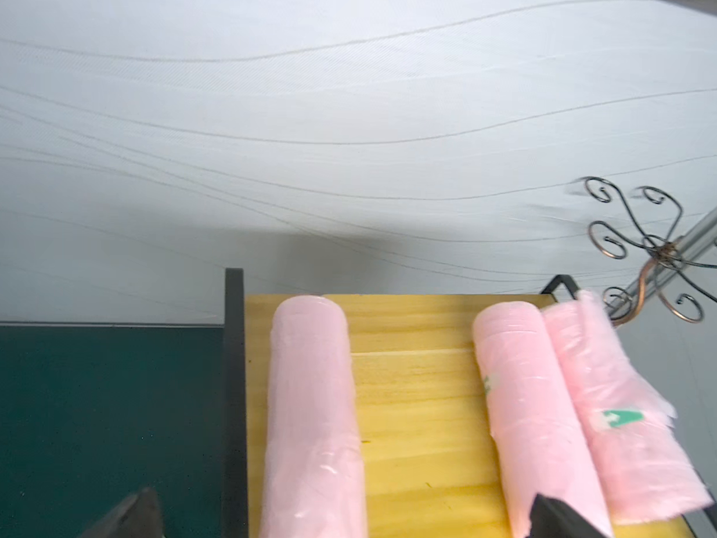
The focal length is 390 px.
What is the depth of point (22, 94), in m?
0.386
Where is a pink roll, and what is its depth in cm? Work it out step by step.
Location: (546, 466)
Opposite edges: (492, 434), (576, 416)
Apparent size = √((576 − 492)² + (434 − 416)²) = 86 px
True size ≈ 4.9 cm
Depth = focal length × true size / apparent size = 390 × 4.9 / 86 = 22.2 cm
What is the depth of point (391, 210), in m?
0.548
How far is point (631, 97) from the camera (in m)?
0.464
